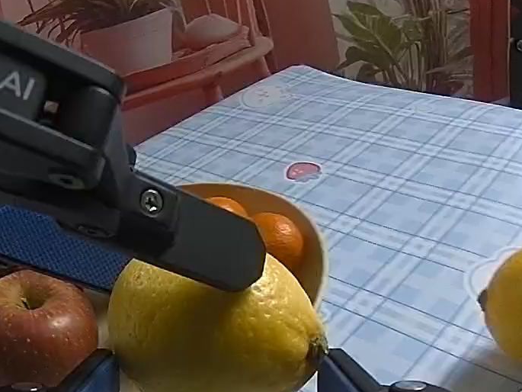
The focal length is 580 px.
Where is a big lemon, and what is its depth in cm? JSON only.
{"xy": [208, 354], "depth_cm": 11.9}
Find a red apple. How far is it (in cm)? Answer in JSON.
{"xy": [30, 326], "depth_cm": 20.4}
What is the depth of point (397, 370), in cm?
20.4
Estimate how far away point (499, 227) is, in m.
0.259
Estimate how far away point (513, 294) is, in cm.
16.8
